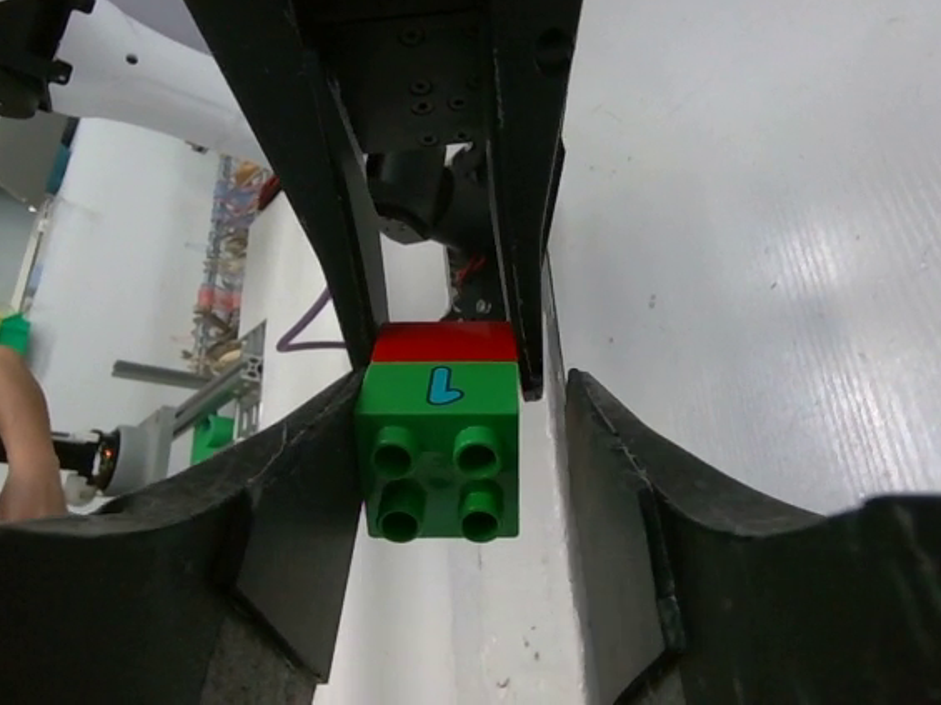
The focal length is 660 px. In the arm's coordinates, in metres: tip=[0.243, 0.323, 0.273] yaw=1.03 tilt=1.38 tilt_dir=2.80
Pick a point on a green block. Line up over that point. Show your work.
Green block: at (437, 422)
Spot straight below the gripper: (469, 382)
Gap right in the image ≈ 0.014 m (measured parallel to the ground, though from here the point appears left of the landing spot)
Gap up in the image ≈ -0.015 m
Image right, in the arm's axes = (cos(yaw), sin(yaw)) = (cos(1.03), sin(1.03)) = (0.515, 0.857)
Image up, in the arm's axes = (-sin(yaw), cos(yaw)) = (-0.857, 0.515)
Move = gap right · image right + gap up · image up = 0.014 · (0.515, 0.857) + (-0.015) · (-0.857, 0.515) = (0.020, 0.004) m
Target = tip + move = (0.243, 0.323) + (0.020, 0.004) = (0.263, 0.327) m
Length of the move = √(0.020² + 0.004²) = 0.02040 m
Lined up before moving (within 0.02 m)? 0.02040 ≥ 0.02, so no
